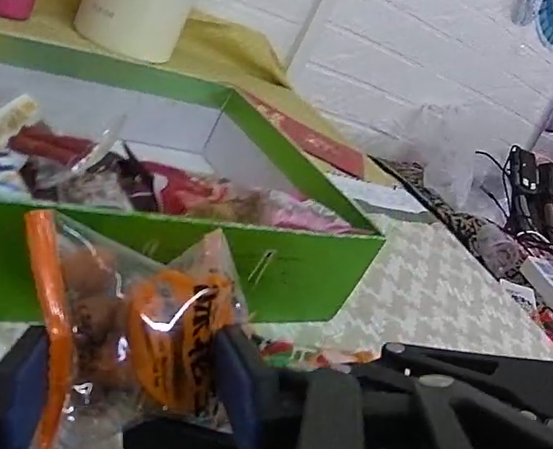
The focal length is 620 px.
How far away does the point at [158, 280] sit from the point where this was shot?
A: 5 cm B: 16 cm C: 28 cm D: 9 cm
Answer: B
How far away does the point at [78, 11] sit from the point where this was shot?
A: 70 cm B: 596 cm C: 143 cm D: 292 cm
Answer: A
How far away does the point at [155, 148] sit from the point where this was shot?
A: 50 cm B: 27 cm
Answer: A
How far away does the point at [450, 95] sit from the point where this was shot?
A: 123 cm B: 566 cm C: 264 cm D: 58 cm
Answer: A
